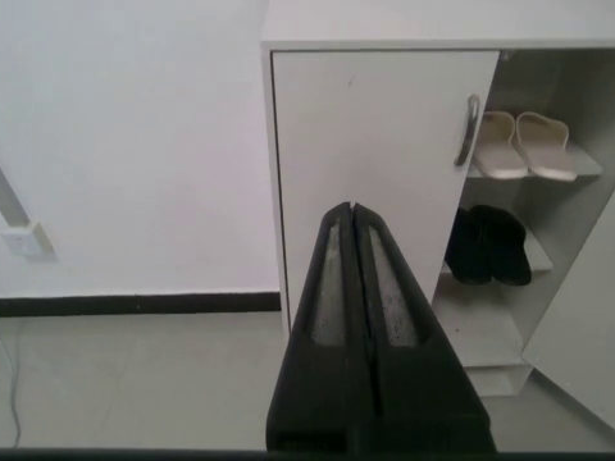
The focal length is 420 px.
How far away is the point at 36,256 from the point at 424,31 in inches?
41.77

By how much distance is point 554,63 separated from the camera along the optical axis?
810mm

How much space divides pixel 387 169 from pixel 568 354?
1.990 ft

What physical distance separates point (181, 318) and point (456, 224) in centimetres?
80.2

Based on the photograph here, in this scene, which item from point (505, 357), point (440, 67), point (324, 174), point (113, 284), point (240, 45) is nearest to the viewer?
point (440, 67)

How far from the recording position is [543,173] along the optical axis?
667 millimetres

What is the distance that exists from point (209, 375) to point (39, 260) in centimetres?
53.2

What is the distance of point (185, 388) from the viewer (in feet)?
3.514

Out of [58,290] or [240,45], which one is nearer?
[240,45]

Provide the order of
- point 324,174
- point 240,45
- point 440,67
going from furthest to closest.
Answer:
point 240,45, point 324,174, point 440,67

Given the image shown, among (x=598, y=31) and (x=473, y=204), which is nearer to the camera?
(x=598, y=31)

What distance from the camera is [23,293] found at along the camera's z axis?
1169mm

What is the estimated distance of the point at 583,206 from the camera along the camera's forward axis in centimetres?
75.8

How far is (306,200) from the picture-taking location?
61.3 cm

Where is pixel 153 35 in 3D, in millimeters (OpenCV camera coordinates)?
(-277, -351, 761)

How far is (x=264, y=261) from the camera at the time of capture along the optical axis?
1.120 m

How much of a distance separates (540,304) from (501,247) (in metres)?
0.166

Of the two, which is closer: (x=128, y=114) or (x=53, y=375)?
(x=128, y=114)

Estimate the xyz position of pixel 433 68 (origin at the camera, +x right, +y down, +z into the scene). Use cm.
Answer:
(15.1, -19.4, 50.0)

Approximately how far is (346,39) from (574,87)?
557 mm

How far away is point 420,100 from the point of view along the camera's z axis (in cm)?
52.5

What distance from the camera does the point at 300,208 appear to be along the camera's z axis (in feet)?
2.038

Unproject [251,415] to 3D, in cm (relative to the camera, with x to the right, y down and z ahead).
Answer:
(-13.6, 45.3, 101.9)
